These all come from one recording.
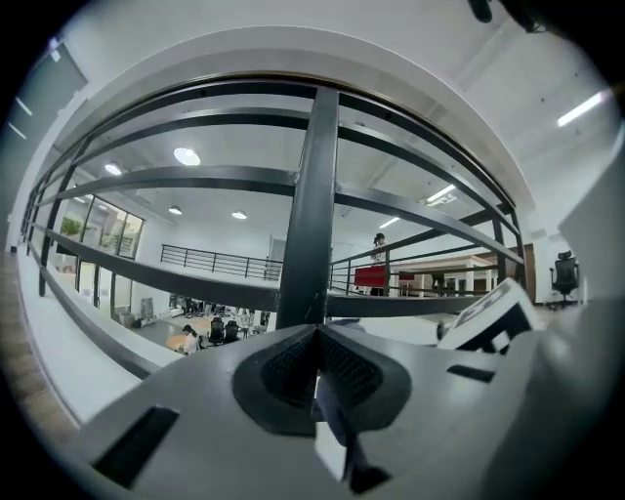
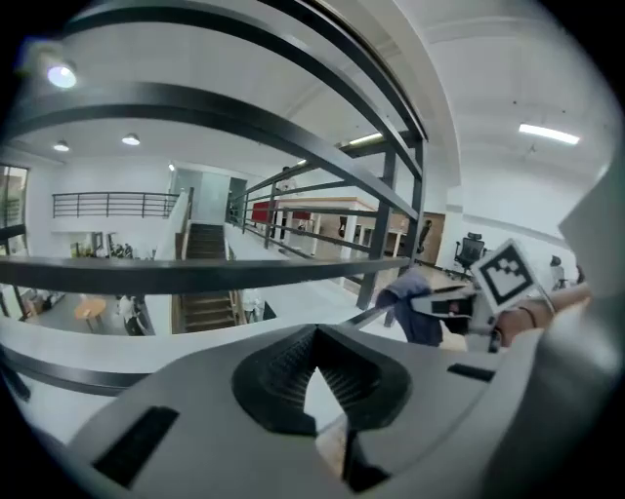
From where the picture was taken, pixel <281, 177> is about one hundred fifty-one centimetres away.
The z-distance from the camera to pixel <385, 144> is sixty-one centimetres.
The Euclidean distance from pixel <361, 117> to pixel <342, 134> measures ninety-nine centimetres.
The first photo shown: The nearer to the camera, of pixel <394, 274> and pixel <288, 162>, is pixel <394, 274>.
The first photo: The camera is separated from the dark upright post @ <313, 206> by twenty-one centimetres.
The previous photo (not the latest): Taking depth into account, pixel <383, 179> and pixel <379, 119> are one hundred eighty-nine centimetres apart.
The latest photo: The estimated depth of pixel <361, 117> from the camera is two hundred eighty-three centimetres.
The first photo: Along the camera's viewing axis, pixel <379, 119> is two hundred twenty-eight centimetres out.
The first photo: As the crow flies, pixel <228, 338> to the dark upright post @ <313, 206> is six hundred forty-six centimetres.
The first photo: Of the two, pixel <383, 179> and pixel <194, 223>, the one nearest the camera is pixel <383, 179>.
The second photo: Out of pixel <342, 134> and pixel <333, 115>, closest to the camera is pixel <333, 115>.
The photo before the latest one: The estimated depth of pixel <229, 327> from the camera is four hundred eighty-nine centimetres.
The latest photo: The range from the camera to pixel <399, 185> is three hundred ninety-seven centimetres.
